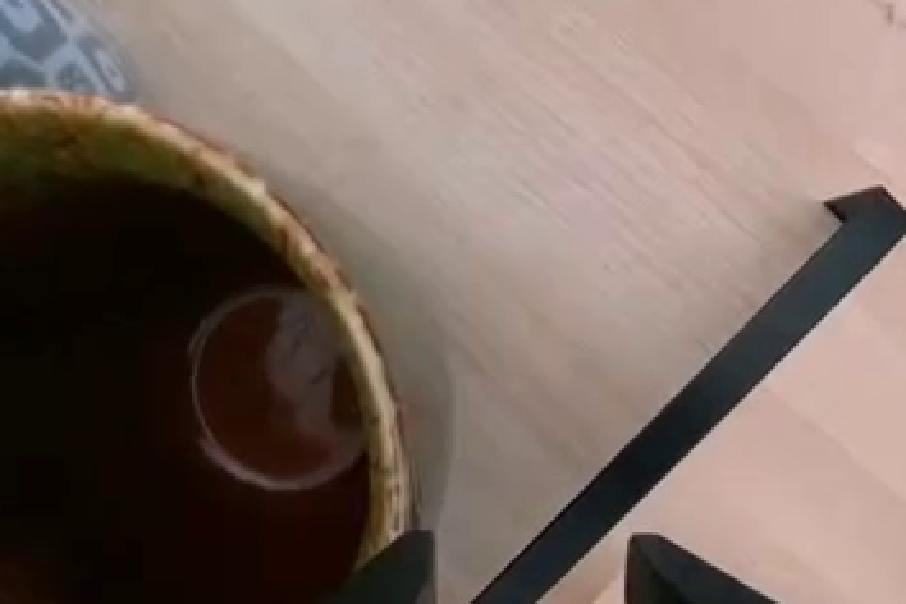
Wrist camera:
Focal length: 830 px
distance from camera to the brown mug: 18.1 cm
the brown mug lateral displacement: Left by 9.9 cm
